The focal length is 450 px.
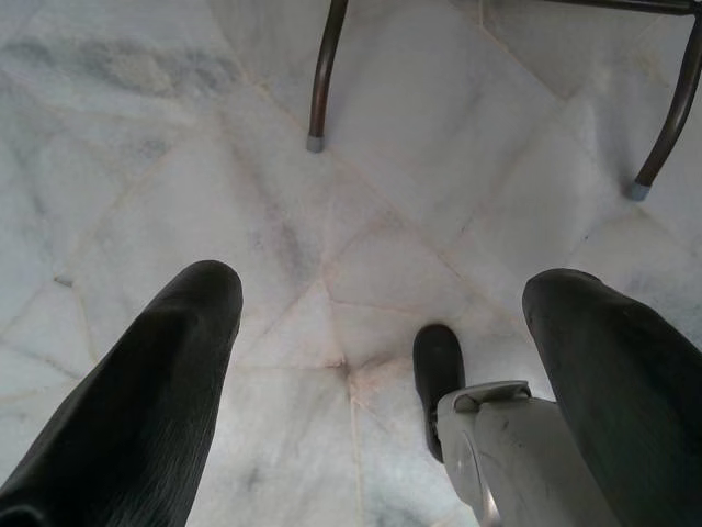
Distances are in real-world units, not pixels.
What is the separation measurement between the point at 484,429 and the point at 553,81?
553mm

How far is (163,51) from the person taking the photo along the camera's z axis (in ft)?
2.228

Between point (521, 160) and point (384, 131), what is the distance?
19.9 cm

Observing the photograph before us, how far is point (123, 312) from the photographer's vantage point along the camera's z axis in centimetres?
65.8

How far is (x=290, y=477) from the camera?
0.622 meters

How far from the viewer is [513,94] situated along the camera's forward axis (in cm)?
63.6

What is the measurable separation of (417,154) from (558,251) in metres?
0.241

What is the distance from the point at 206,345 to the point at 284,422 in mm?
592

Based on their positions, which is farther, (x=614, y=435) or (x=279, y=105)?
(x=279, y=105)

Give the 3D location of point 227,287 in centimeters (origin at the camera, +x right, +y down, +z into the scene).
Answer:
(-2.7, 0.5, 9.6)

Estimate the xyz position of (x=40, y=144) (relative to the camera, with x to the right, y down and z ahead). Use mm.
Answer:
(-484, -182, 685)

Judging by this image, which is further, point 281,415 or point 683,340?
point 281,415

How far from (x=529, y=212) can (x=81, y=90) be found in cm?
69.7

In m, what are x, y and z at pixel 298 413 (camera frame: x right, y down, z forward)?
(-0.077, 0.212, 0.627)

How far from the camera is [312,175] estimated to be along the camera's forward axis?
646 mm

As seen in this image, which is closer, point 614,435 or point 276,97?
point 614,435

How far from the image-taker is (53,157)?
683 millimetres

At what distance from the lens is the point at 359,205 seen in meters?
0.640

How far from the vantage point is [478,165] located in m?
0.633

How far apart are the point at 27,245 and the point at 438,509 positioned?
714 mm

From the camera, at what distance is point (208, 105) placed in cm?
66.4

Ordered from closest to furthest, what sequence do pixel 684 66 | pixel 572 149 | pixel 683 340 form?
pixel 683 340, pixel 684 66, pixel 572 149

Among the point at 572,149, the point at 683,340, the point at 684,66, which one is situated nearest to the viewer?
the point at 683,340
